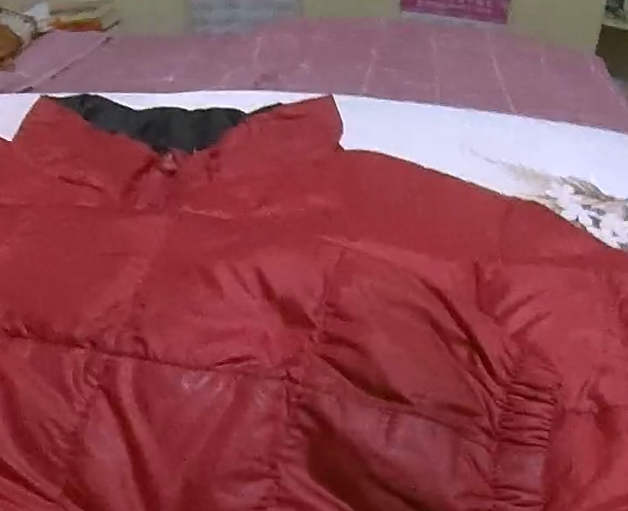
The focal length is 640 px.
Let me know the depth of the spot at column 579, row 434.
Roughly 18.1 centimeters.
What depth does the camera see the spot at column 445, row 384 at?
Roughly 19.2 centimeters.
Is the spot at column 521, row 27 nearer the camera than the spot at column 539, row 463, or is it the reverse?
The spot at column 539, row 463.
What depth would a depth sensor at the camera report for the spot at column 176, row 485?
Roughly 17.2 centimeters.
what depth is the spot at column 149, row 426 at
Roughly 18.2 centimeters.
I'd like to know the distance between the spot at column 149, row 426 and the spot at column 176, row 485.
Roughly 2.0 centimeters.
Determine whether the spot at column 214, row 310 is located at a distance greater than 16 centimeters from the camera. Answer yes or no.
Yes.
